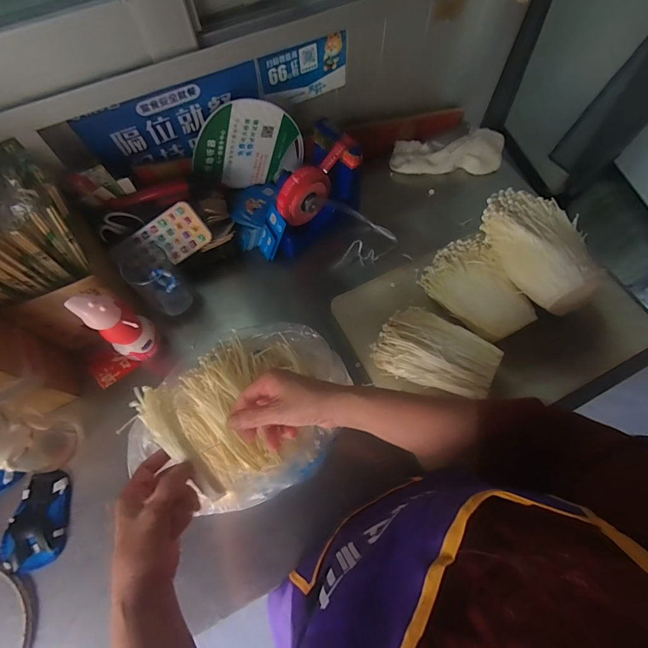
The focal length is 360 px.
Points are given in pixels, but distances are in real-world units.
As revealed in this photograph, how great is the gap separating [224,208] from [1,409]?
439 mm

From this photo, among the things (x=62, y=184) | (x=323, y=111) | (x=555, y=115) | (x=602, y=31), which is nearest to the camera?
(x=62, y=184)

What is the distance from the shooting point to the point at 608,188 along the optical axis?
1.23 meters

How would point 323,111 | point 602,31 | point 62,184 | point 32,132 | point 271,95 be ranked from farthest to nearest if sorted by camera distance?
1. point 602,31
2. point 323,111
3. point 271,95
4. point 62,184
5. point 32,132

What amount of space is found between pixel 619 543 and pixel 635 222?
1.38m

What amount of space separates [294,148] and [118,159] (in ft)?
0.93

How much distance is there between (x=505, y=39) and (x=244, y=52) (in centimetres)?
47.8

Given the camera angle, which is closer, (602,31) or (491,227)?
(491,227)

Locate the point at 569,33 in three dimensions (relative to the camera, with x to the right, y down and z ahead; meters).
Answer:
(0.803, -0.950, 1.192)

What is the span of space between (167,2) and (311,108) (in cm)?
28.4

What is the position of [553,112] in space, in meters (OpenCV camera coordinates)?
(0.826, -0.763, 1.315)

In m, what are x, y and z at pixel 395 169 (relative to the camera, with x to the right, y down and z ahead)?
(0.144, -0.311, 0.735)

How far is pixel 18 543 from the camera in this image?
49.5cm

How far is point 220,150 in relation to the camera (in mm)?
592

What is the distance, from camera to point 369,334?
0.74 m

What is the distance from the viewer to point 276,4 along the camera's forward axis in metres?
0.50

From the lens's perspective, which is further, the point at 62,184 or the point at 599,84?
the point at 599,84

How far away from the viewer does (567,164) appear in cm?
131.9

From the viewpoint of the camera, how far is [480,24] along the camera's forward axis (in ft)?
2.06

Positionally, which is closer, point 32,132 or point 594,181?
point 32,132

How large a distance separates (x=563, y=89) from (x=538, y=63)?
0.16 m

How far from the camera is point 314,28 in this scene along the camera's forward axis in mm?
538

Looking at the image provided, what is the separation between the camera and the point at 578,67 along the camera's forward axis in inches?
47.32
